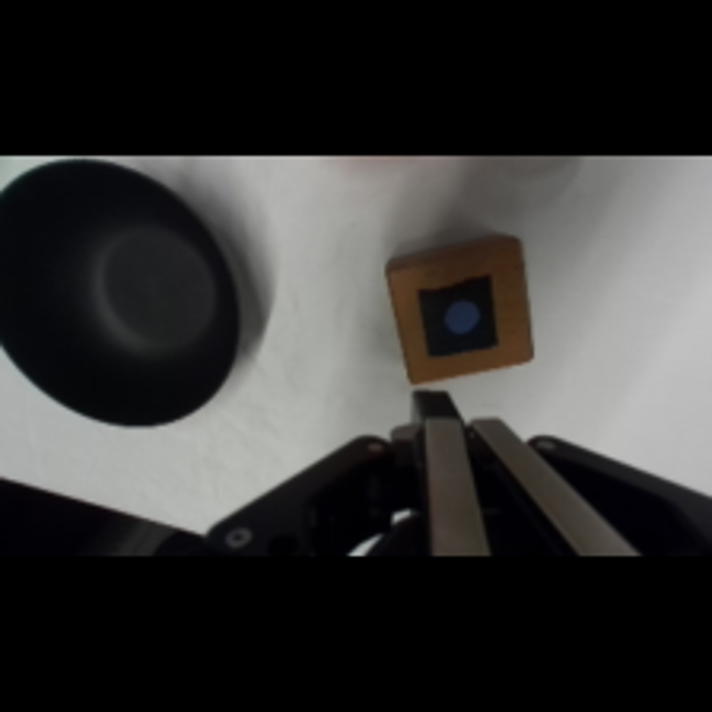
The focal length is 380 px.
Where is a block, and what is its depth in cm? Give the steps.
Position in the image: (462, 309)
Edge pixels: (400, 323), (527, 295)
Size in pixels = √((527 − 400)² + (323 − 295)²) = 130 px
Physical size ≈ 8.0 cm
Distance from the camera = focal length × physical size ÷ size in pixels = 380 × 8.0 ÷ 130 = 23.4 cm
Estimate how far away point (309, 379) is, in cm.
31.6
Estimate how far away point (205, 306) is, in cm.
30.0
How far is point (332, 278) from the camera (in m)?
0.287
